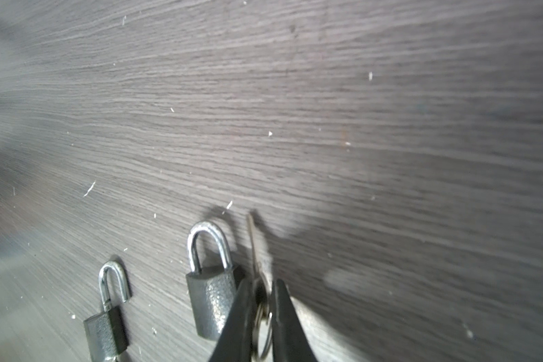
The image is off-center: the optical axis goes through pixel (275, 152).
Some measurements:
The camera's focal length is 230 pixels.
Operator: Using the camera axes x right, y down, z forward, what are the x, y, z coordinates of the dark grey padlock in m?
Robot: [-0.024, 0.058, 0.107]
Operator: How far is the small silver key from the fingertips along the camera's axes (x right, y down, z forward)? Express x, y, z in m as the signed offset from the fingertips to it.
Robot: [-0.004, -0.013, 0.015]
